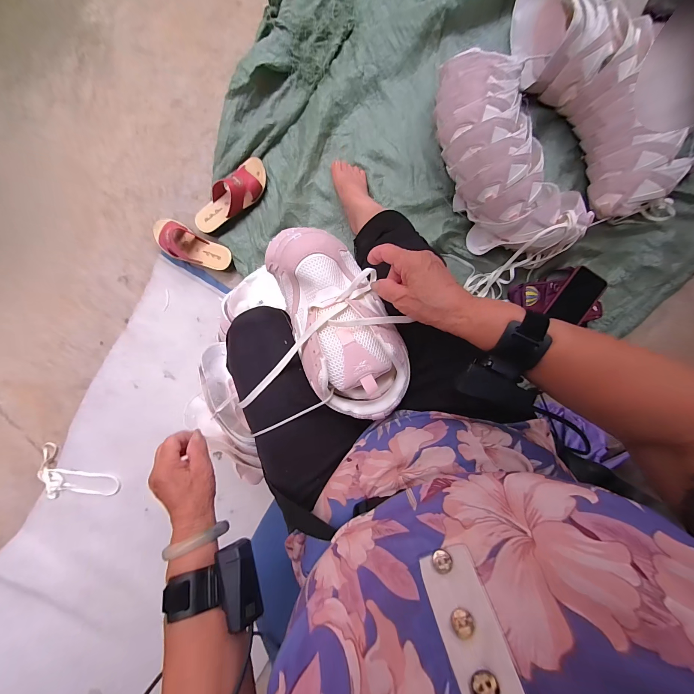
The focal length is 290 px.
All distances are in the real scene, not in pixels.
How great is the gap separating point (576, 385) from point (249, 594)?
0.359m

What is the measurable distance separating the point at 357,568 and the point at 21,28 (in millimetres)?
1456

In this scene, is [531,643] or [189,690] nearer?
[531,643]

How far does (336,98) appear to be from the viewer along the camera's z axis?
2.367 ft

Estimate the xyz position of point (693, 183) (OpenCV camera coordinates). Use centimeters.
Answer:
(81.9, -38.5, 69.4)

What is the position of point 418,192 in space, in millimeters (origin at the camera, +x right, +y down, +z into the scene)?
(177, -382, 729)

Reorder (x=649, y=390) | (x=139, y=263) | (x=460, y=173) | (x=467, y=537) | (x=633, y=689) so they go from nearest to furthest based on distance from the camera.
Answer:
(x=633, y=689) < (x=467, y=537) < (x=649, y=390) < (x=460, y=173) < (x=139, y=263)

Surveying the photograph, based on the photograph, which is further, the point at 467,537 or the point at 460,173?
the point at 460,173

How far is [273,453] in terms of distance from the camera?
0.385 m

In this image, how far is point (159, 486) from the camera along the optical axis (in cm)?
32.6

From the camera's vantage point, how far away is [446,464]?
296 millimetres

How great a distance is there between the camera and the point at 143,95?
775mm

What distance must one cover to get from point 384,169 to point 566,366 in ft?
2.228

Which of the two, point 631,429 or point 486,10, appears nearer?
point 631,429

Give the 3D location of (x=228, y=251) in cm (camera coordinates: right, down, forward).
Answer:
(-30.2, -24.3, 75.0)

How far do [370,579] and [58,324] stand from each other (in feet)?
3.381

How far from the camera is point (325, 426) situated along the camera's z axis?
0.389 metres

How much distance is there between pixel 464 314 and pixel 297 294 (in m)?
0.207

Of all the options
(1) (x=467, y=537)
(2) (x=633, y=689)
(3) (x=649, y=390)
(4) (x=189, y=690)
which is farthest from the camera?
(4) (x=189, y=690)

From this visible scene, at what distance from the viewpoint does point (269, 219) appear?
2.481 feet

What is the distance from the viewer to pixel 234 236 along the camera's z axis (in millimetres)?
766

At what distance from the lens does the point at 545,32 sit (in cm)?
65.5

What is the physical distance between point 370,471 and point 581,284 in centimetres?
69.3
